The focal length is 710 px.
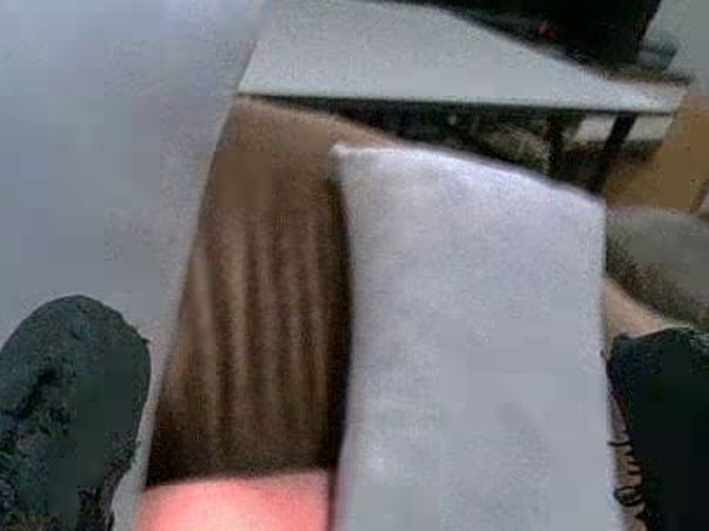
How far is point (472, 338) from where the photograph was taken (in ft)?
1.776

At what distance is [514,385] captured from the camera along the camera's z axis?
0.529m

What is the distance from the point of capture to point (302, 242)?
66.8cm

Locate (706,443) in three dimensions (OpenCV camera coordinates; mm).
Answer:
(40, 20, 81)

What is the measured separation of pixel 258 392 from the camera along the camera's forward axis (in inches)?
25.90

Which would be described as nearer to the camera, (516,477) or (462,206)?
(516,477)

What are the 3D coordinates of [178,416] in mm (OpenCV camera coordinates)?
(-158, 136, 625)

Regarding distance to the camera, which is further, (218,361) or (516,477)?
(218,361)

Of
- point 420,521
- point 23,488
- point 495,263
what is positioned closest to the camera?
point 23,488

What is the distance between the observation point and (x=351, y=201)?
63.2cm

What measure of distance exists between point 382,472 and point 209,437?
0.714ft

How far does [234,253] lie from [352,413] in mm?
195

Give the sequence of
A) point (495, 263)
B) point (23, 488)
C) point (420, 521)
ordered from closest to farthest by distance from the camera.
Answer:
point (23, 488), point (420, 521), point (495, 263)

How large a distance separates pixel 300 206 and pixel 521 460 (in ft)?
1.024

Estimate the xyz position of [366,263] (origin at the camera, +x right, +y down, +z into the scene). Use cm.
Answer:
(0.9, -0.1, 58.3)

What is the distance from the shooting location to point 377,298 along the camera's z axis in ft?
1.839

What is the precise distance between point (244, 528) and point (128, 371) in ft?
1.464

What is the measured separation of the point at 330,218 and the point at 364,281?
126 millimetres

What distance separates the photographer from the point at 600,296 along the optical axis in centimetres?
62.9

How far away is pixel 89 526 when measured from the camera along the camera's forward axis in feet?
0.246

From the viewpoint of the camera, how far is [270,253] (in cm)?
65.0

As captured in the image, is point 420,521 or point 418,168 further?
point 418,168

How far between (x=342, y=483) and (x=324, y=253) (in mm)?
241
